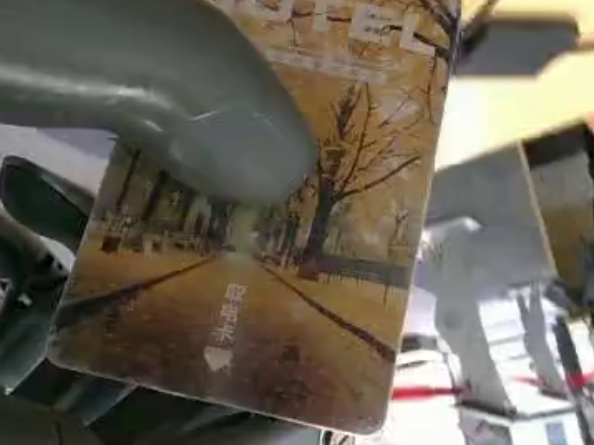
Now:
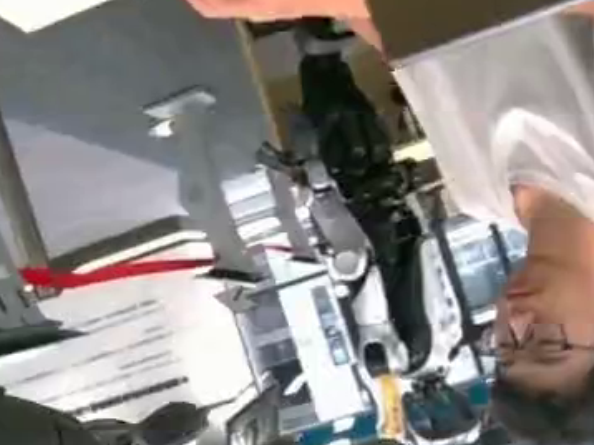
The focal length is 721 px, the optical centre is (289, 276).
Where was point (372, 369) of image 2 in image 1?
out of view
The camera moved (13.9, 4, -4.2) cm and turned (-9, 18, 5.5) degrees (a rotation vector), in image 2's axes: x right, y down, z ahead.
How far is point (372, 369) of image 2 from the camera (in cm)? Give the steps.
Match in image 1: out of view, so can't triangulate
Estimated depth: about 213.4 cm
